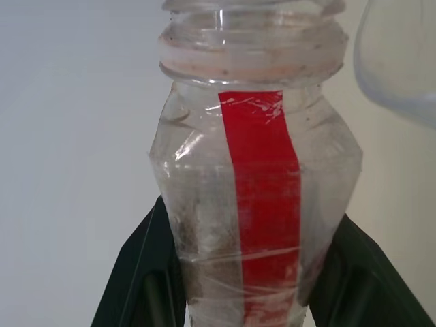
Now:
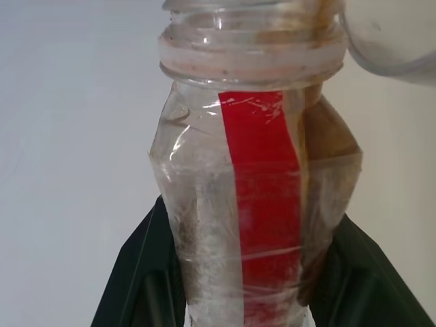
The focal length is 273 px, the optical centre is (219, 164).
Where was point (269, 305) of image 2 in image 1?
moved
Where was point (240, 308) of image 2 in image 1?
moved
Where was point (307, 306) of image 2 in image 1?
on the gripper
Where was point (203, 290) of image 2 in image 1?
moved
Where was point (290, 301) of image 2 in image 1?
on the gripper
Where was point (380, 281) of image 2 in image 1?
on the gripper
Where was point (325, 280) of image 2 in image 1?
on the gripper
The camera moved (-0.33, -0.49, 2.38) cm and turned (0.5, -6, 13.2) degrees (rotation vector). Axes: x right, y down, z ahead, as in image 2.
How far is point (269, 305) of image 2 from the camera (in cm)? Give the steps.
In image 1: it moved, so can't triangulate
Depth ≈ 6.5 cm
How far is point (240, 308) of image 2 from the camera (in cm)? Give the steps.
In image 1: it moved, so can't triangulate
Depth ≈ 6.6 cm
